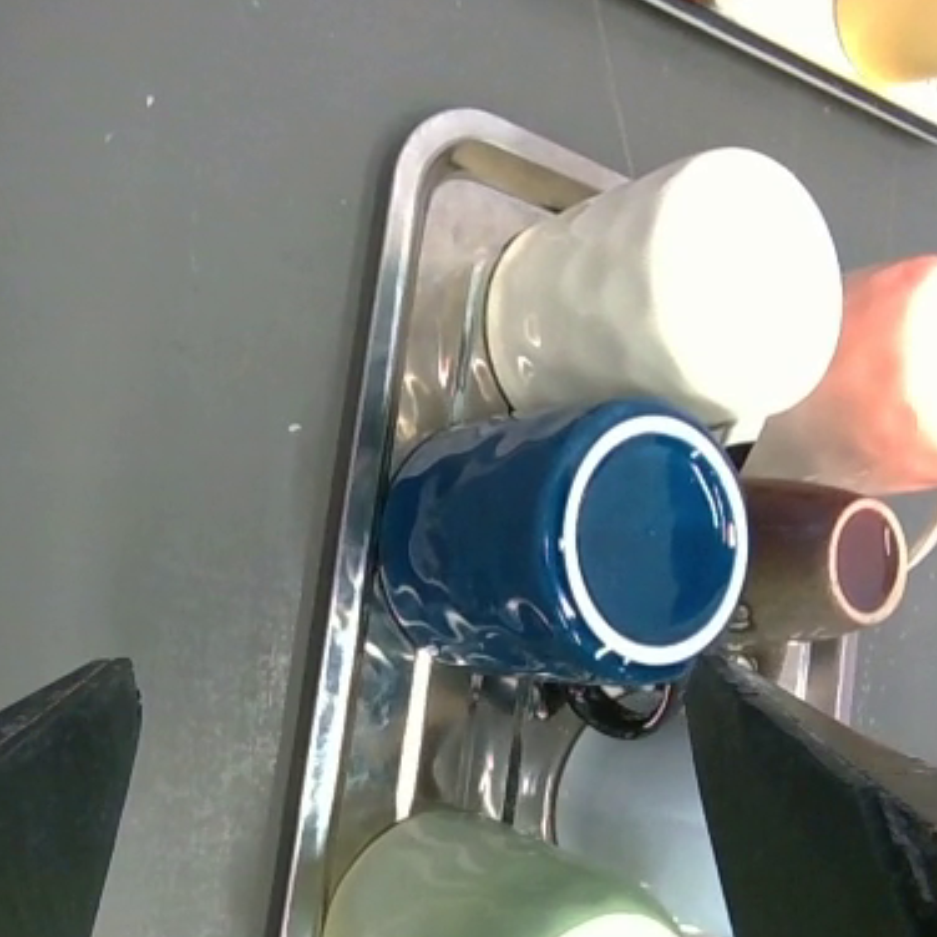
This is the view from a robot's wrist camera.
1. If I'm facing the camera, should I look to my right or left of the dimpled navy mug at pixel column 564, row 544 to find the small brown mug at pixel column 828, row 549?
left
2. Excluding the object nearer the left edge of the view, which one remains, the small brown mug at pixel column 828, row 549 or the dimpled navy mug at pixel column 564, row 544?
the small brown mug
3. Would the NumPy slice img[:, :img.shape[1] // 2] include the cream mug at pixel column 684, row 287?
no
